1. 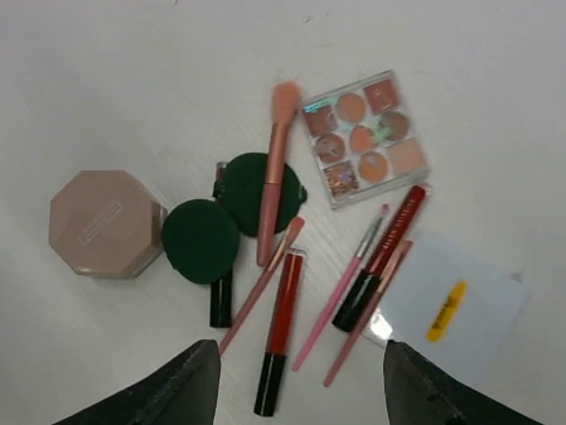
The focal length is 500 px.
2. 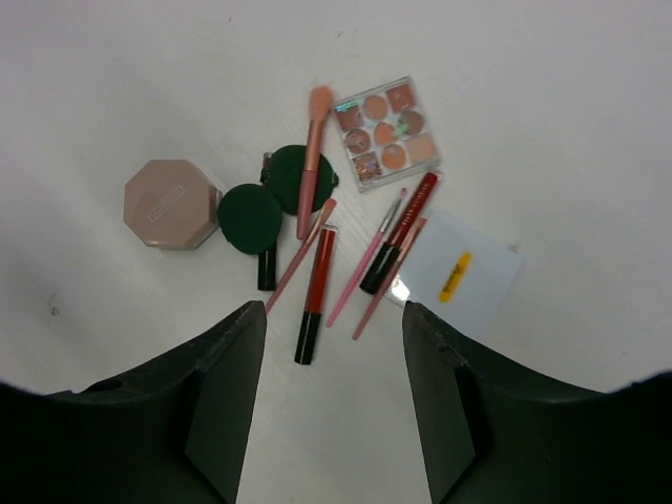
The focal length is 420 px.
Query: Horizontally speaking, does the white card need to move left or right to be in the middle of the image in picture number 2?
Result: Left.
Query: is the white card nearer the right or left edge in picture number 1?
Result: Right.
